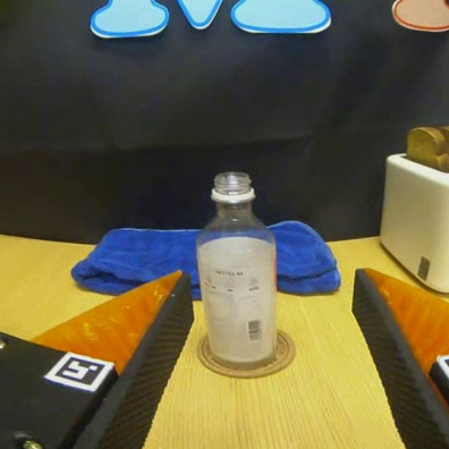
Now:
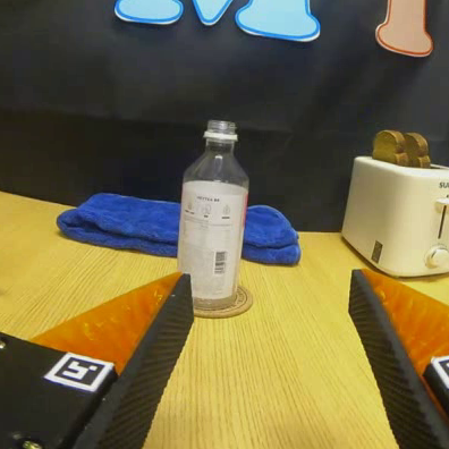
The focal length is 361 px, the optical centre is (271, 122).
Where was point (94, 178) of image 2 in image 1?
[106, 213]
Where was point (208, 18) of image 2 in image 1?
[199, 21]
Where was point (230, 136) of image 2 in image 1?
[244, 195]
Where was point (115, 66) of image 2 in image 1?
[104, 89]
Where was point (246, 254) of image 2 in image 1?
[280, 289]
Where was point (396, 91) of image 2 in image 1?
[421, 72]
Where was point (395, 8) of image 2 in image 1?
out of view
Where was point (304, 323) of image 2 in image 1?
[355, 373]
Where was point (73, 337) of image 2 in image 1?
on the gripper
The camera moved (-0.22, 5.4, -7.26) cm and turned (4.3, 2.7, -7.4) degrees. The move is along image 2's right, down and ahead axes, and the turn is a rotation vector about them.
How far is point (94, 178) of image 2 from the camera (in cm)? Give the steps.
In image 1: (106, 213)
Lens distortion: too large to triangulate
Estimated depth ≈ 54.8 cm
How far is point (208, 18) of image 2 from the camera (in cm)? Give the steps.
In image 1: (199, 21)
Lens distortion: too large to triangulate
Estimated depth ≈ 57.6 cm
